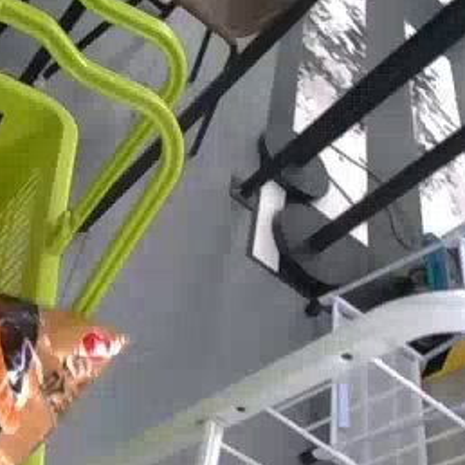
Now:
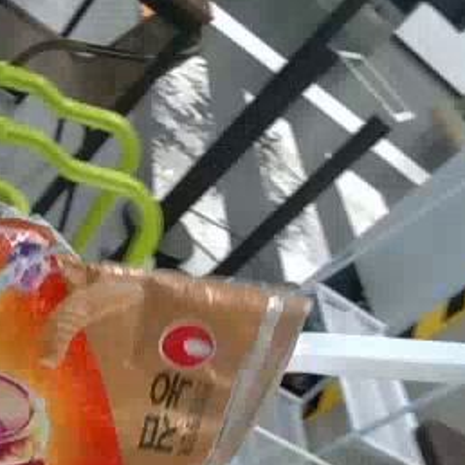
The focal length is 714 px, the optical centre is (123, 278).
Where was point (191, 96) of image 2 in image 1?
[346, 23]
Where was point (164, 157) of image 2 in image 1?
[309, 87]
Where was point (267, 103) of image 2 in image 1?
[429, 39]
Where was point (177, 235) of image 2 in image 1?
[313, 170]
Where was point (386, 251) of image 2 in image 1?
out of view
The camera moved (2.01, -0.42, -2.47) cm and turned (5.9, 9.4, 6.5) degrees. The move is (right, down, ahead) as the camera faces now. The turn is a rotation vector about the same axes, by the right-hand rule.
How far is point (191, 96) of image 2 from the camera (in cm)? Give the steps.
In image 1: (346, 23)
Lens distortion: small
Without the rotation = (346, 23) rotated by (-5.9, -9.4, -6.5) degrees = (194, 95)
Parallax in x = 194 - 191 = 3 px, too small to triangulate
Depth ≈ 375.7 cm
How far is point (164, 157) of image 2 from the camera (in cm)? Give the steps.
In image 1: (309, 87)
Lens distortion: small
Without the rotation = (309, 87) rotated by (-5.9, -9.4, -6.5) degrees = (168, 156)
Parallax in x = 168 - 164 = 4 px, too small to triangulate
Depth ≈ 308.3 cm
